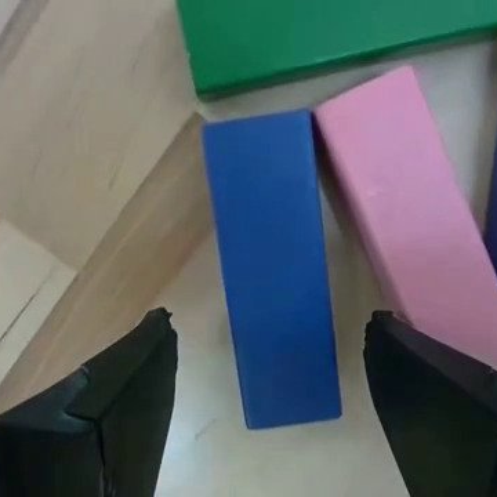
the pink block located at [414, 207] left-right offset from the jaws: right: 3.1 cm
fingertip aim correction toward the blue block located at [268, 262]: left: 0.2 cm / up: 1.9 cm
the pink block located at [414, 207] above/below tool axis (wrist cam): up: 3.1 cm
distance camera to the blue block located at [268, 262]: 10.1 cm
